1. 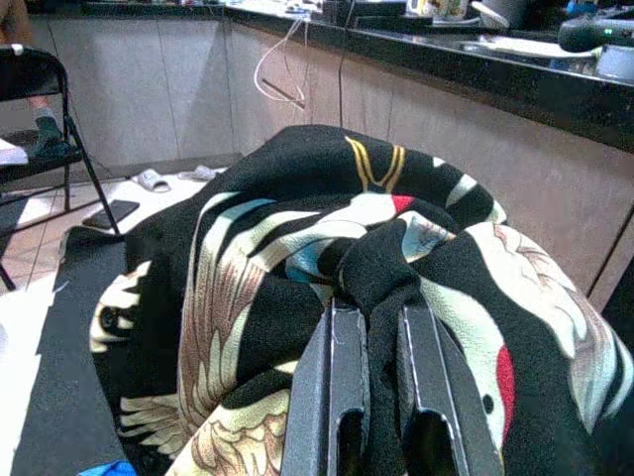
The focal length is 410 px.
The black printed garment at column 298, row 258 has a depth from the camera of 10.5 cm.
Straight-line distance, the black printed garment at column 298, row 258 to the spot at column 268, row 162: 3.0 cm.
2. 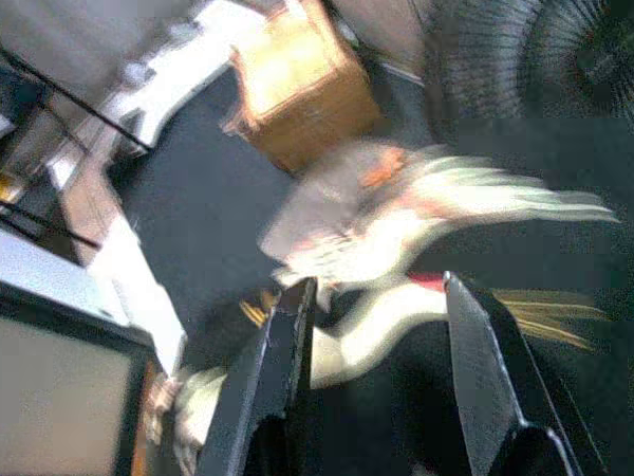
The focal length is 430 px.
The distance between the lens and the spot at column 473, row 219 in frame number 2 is 13.0 cm.
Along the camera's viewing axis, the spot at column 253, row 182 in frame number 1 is 11.3 cm out.
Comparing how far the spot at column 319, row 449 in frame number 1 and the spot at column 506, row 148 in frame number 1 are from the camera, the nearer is the spot at column 319, row 449 in frame number 1.
